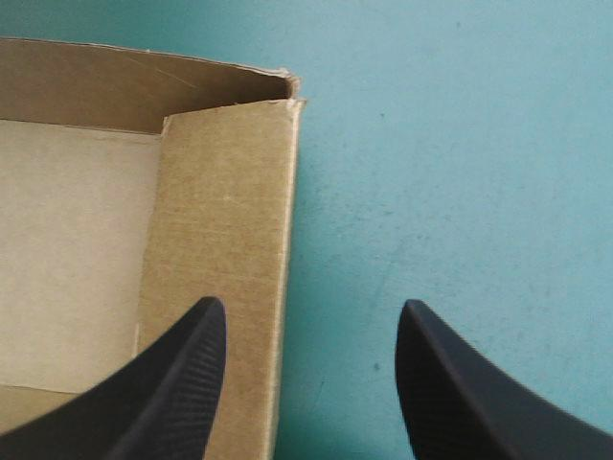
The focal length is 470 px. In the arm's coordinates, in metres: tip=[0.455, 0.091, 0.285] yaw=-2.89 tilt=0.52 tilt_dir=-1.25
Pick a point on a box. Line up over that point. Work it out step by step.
Box: pixel (147, 163)
Going straight down, the gripper lands at: (316, 301)
Error right in the image ≈ -0.119 m
Error up in the image ≈ 0.091 m
Image right, in the arm's axes = (cos(yaw), sin(yaw)) = (cos(-2.89), sin(-2.89)) = (-0.969, -0.249)
Image up, in the arm's axes = (-sin(yaw), cos(yaw)) = (0.249, -0.969)
Move = error right * image right + error up * image up = -0.119 * (-0.969, -0.249) + 0.091 * (0.249, -0.969) = (0.138, -0.059) m
New position = tip + move = (0.455, 0.091) + (0.138, -0.059) = (0.593, 0.032) m
Distance to move = sqrt(0.138^2 + (-0.059)^2) = 0.150 m
Lined up before the move (within 0.02 m)? 0.150 >= 0.02, so no
